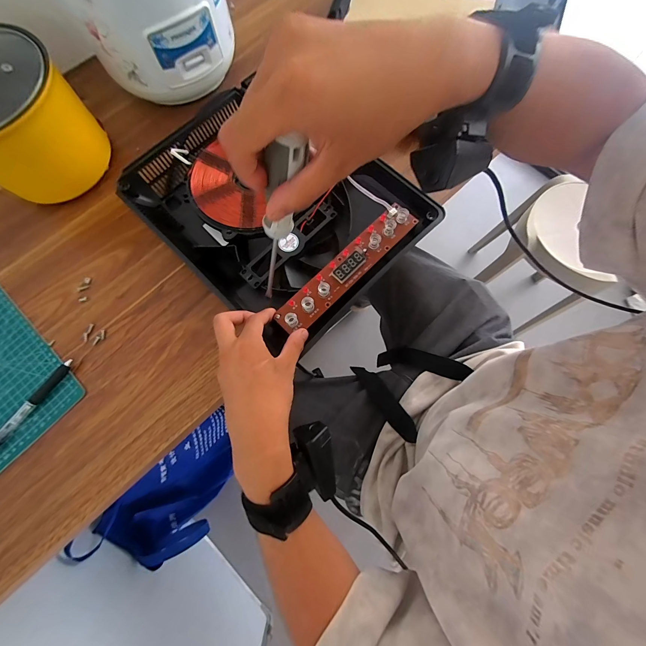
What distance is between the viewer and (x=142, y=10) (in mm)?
361

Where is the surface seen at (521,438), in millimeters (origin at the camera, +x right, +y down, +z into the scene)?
(166, 96, 251)

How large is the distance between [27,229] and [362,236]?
19.25 inches

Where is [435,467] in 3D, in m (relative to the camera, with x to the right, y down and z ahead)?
(0.112, 0.143, 0.298)

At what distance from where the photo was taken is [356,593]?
257mm

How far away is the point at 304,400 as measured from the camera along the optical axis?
0.549 m

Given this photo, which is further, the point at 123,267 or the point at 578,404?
the point at 123,267

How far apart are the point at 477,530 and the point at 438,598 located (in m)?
0.058

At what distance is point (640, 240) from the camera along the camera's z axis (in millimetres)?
248

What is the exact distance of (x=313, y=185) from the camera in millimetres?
182

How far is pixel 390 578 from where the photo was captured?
11.13 inches

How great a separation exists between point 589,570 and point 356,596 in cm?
17.8

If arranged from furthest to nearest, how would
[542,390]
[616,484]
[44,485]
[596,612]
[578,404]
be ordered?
[44,485] > [542,390] > [578,404] > [616,484] > [596,612]

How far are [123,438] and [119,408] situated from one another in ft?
0.117

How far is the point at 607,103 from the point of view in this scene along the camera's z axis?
0.237 meters

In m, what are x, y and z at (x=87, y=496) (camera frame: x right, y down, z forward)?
(-0.267, 0.197, 0.341)

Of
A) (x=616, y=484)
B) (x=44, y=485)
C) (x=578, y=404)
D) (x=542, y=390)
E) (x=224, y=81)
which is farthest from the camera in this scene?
(x=224, y=81)

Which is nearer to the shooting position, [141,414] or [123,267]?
[141,414]

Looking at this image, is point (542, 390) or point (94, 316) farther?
point (94, 316)

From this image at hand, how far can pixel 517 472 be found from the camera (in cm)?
23.4

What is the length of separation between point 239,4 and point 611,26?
93.4 centimetres

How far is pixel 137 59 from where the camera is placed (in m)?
0.409

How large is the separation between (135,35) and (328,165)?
42.1 cm
